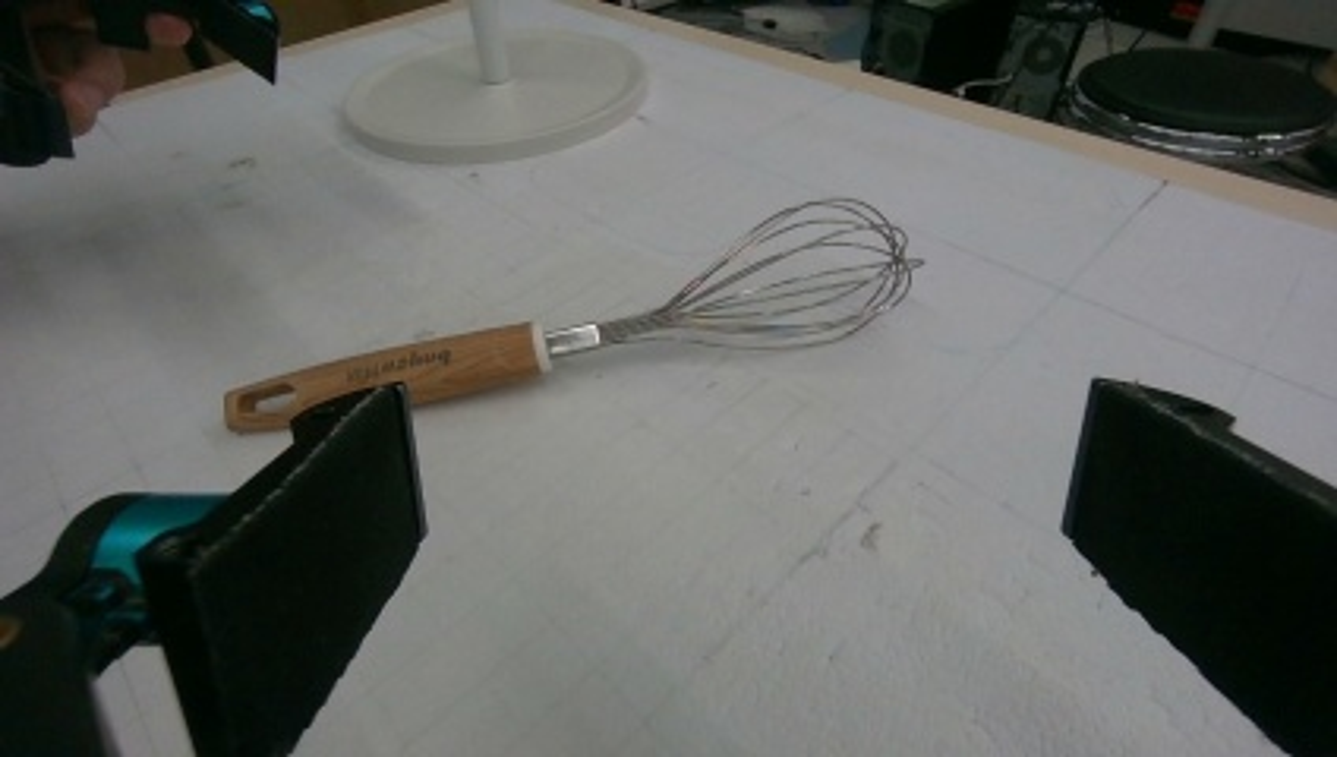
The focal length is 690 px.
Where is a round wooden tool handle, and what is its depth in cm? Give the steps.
Pixel: (452, 367)
Opposite edges: (226, 411), (545, 348)
Size in pixels = sqrt((545 - 226)^2 + (411 - 348)^2) = 325 px
Physical size: about 12.2 cm
Distance from the camera = focal length * physical size / size in pixels = 690 * 12.2 / 325 = 25.9 cm
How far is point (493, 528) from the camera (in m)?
0.224
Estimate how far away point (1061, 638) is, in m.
0.188
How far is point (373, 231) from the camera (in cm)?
36.1
